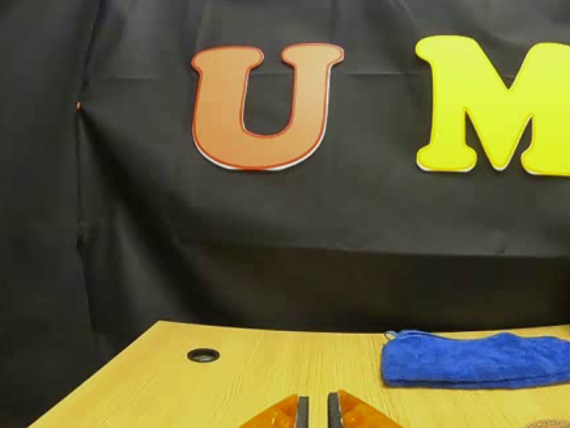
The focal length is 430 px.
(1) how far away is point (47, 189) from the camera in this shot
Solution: Around 74.7 cm.
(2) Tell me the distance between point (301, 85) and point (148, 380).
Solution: Around 63.9 cm.
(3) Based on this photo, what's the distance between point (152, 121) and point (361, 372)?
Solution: Around 66.6 cm.
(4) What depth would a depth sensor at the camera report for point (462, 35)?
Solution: Around 69.3 cm.
